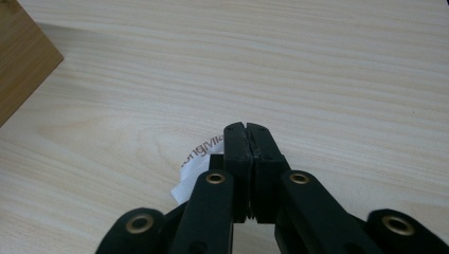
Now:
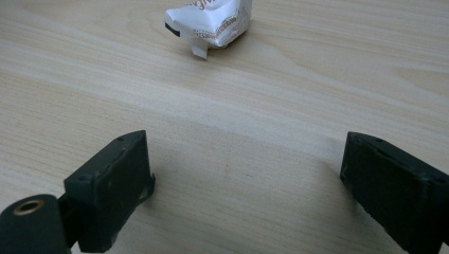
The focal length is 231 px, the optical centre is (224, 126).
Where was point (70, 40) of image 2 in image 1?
[82, 174]
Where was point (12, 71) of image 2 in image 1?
[26, 216]
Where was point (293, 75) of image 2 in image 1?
hidden
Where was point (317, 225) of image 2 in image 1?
out of view
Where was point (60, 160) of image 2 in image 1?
out of view
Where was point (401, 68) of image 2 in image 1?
[417, 202]
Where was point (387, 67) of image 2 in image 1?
[401, 201]
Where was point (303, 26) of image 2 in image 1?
[312, 149]
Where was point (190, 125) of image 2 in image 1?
out of view
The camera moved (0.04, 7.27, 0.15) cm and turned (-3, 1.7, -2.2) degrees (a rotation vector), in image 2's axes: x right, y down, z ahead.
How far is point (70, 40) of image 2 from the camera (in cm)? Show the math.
Match in image 1: (82, 174)
Lens distortion: small
Without the rotation = (82, 174) rotated by (3, -1.7, 2.2) degrees = (72, 157)
Parallax in y = 157 - 40 = 117 px
Pixels from centre = 157 - 126 = 31 px
Depth = (focal length × move down - pixels from centre × move ahead) / parallax = (231 × 7.27 - 31 × 0.15) / 117 = (1679.37 - 4.65) / 117 = 1674.72 / 117 = 14.3 cm
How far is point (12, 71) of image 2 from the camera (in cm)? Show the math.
Match in image 1: (26, 216)
Lens distortion: small
Without the rotation = (26, 216) rotated by (3, -1.7, 2.2) degrees = (14, 197)
Parallax in y = 197 - 71 = 126 px
Pixels from centre = 197 - 126 = 71 px
Depth = (focal length × move down - pixels from centre × move ahead) / parallax = (231 × 7.27 - 71 × 0.15) / 126 = (1679.37 - 10.65) / 126 = 1668.72 / 126 = 13.2 cm
